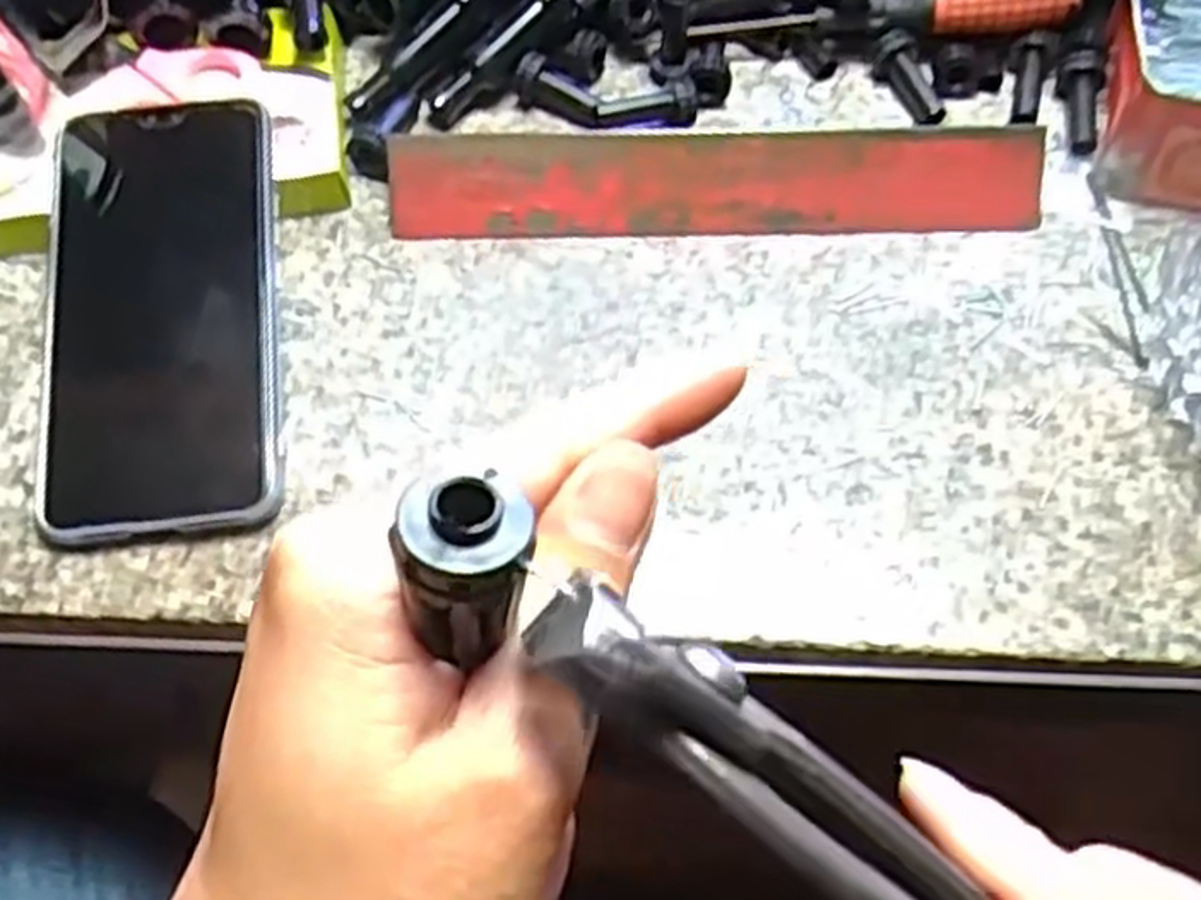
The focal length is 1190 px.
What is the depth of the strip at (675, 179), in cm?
42.2
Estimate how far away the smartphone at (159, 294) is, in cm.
39.1
